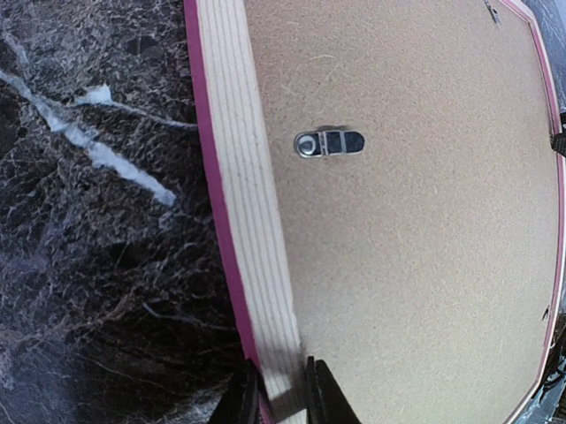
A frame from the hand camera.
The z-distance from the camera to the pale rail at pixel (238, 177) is 8 centimetres.
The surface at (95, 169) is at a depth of 8 centimetres.
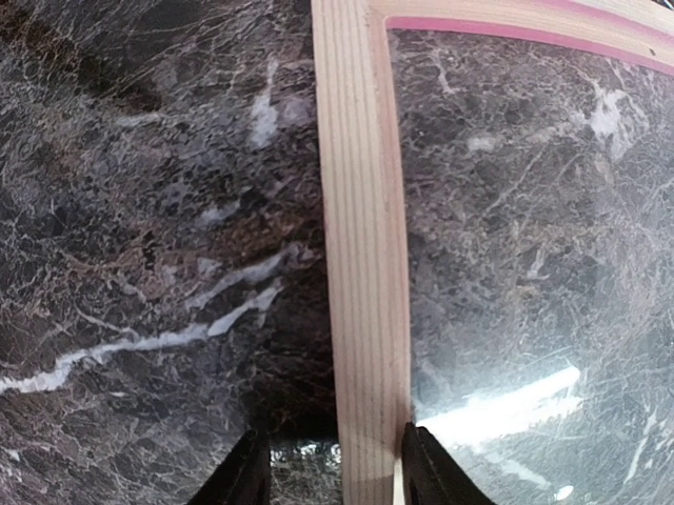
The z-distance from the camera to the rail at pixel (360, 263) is 9 centimetres.
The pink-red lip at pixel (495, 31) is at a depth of 9 centimetres.
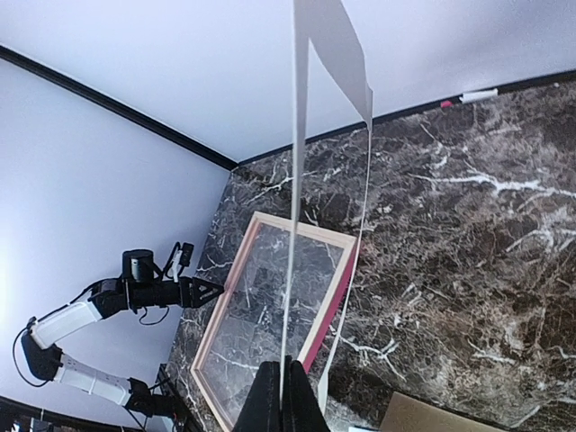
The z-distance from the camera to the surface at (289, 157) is 73 centimetres.
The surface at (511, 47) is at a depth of 28 centimetres.
